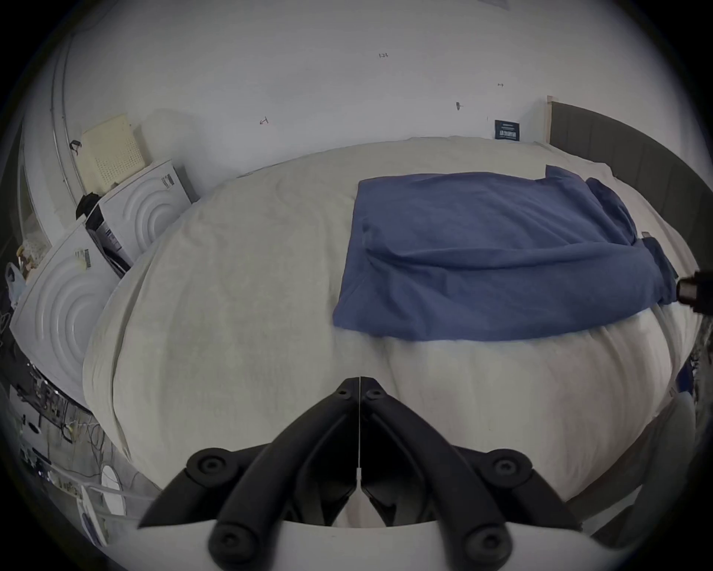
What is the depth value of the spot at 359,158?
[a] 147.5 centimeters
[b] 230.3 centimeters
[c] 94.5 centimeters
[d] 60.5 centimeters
d
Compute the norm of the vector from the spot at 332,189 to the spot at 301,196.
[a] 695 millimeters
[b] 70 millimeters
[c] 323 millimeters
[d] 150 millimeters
b
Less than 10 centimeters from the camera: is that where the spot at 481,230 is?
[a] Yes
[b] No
b
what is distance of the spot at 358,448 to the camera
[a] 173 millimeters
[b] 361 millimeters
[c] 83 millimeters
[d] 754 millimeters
c
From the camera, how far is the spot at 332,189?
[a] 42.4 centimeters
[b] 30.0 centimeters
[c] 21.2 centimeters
a
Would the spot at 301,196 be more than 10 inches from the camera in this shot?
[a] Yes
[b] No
a
